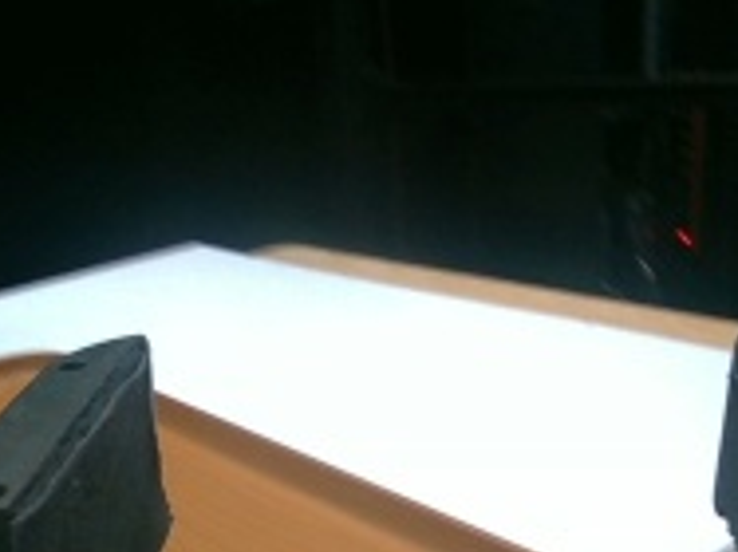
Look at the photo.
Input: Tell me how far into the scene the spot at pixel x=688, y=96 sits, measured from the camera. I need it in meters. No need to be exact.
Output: Around 1.16 m.
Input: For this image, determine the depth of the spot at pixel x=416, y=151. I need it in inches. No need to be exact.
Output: 65 in or so.
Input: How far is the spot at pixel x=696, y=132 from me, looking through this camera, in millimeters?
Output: 2057 mm, roughly.
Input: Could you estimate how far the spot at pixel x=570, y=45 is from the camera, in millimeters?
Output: That's 1571 mm.
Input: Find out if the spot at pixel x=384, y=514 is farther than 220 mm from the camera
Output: yes
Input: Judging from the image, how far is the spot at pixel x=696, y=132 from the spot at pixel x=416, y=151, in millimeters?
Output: Close to 797 mm.
